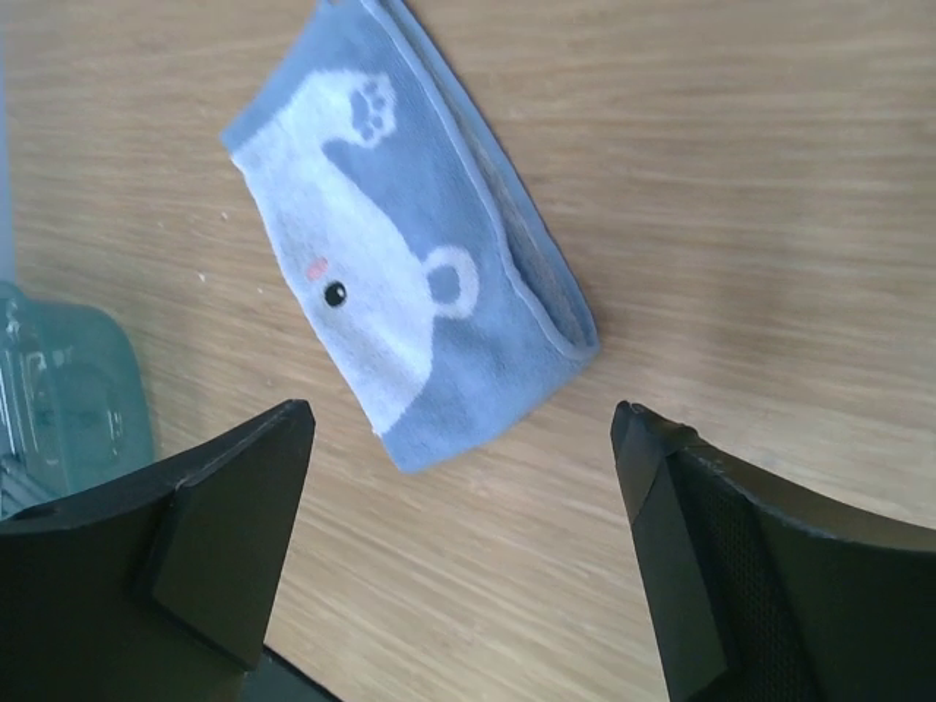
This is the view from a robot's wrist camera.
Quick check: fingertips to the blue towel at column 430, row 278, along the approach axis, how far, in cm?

12.5

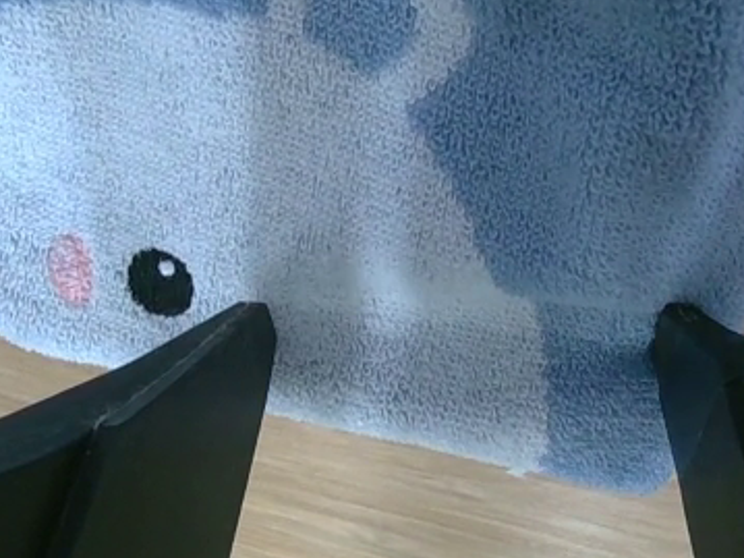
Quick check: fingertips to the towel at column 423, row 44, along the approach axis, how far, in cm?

2.2

